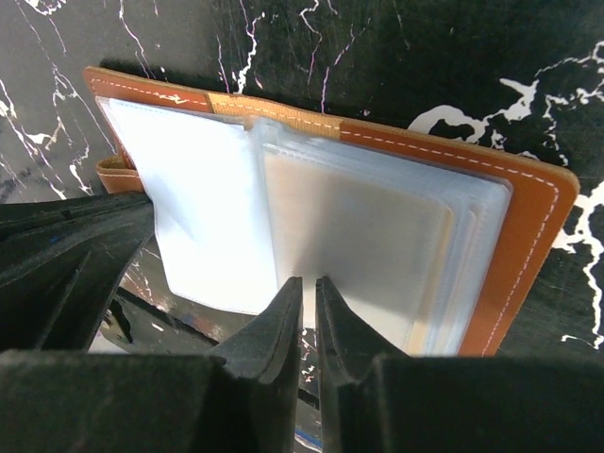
* **the card holder @ column 544, row 188 fingertip range:** 8.4 centimetres.
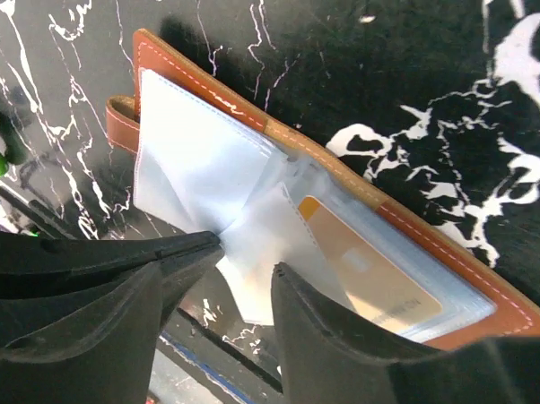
* **the card holder @ column 519, row 318 fingertip range:** 9.6 centimetres.
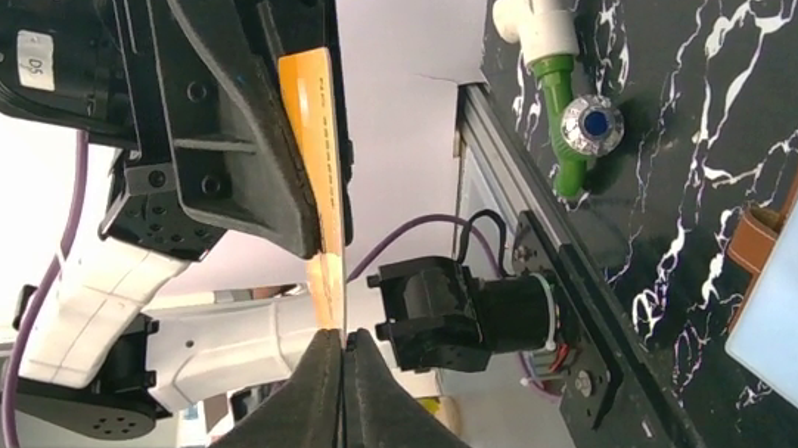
* **the tan credit card fingertip range:** 4.7 centimetres.
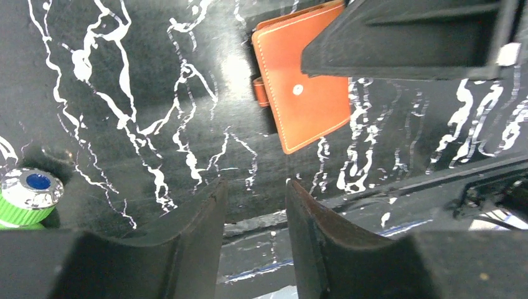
* **the card holder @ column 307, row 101 fingertip range:** 10.9 centimetres.
